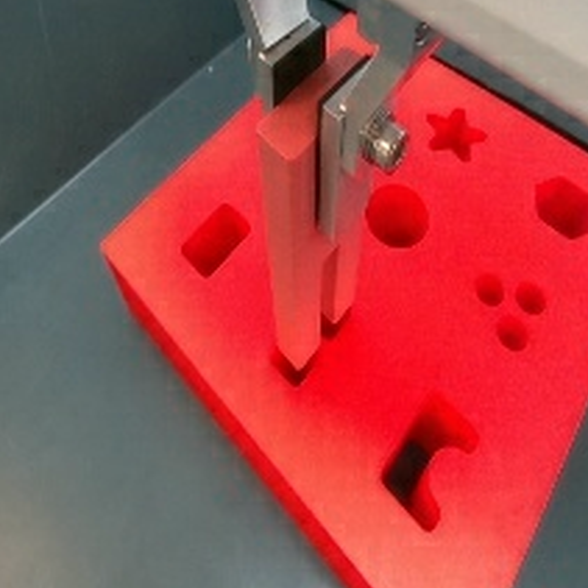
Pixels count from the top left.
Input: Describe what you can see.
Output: A metal gripper holds a red pronged piece over a red board with variously shaped holes, which rests on a dark grey surface.
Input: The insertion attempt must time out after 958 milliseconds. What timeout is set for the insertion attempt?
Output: The insertion attempt times out after 958 milliseconds.
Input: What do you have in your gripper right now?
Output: I'm holding a red two-pronged peg between my metal jaws.
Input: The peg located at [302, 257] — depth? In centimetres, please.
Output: around 15 centimetres
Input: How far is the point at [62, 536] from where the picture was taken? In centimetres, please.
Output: around 22 centimetres
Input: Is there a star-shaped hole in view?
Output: Yes, there is a star-shaped hole in the red surface.
